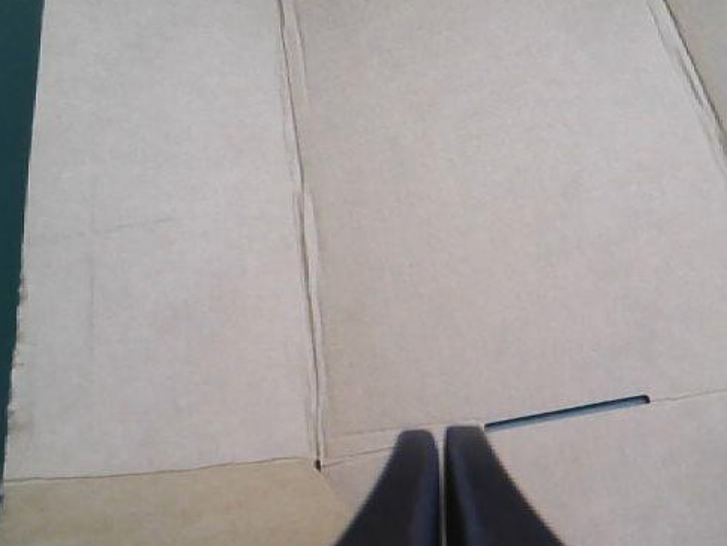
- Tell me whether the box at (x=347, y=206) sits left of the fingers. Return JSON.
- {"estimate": true}
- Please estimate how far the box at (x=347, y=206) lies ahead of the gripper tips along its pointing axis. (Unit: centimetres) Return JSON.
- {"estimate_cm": 18.4}
